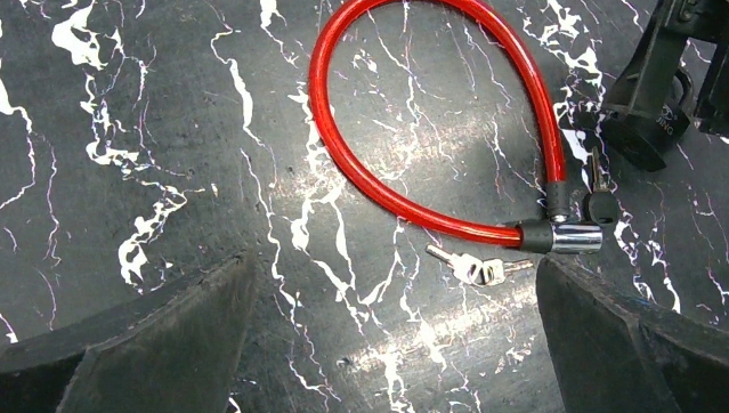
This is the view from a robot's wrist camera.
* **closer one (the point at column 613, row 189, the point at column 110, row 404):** the point at column 110, row 404
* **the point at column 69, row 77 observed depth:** 333 mm
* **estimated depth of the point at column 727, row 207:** 379 mm
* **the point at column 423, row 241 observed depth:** 347 mm
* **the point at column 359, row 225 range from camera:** 343 mm
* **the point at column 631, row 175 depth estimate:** 372 mm
